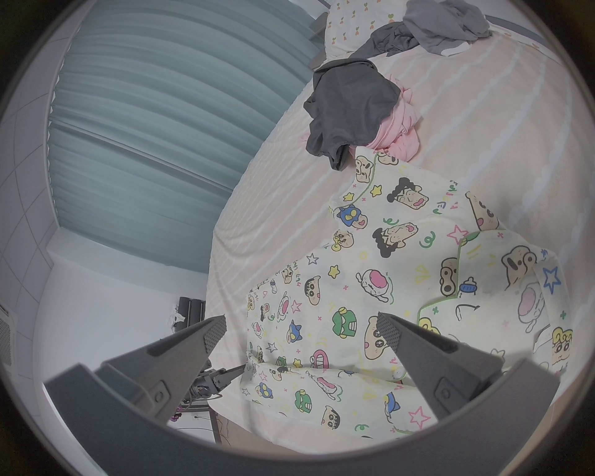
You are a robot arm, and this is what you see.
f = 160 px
Input: How far into the scene is the surface at <178, 150>, counting from the camera?
Output: 109.9 cm.
Input: How far into the scene is the surface at <204, 279>, counting from the camera?
Output: 234.8 cm.
Input: How far into the scene is the surface at <274, 225>, counting from the camera?
Output: 49.2 cm.
Input: How far into the scene is the surface at <437, 224>, counting from the camera?
Output: 15.6 cm.
Input: How far into the scene is the surface at <169, 212>, counting from the camera?
Output: 148.2 cm.
Input: How far into the scene is the surface at <158, 185>, counting from the camera?
Output: 123.5 cm.
Input: Is it more than 9.2 cm from the camera to the surface at <363, 320>? True or false?
Output: True.
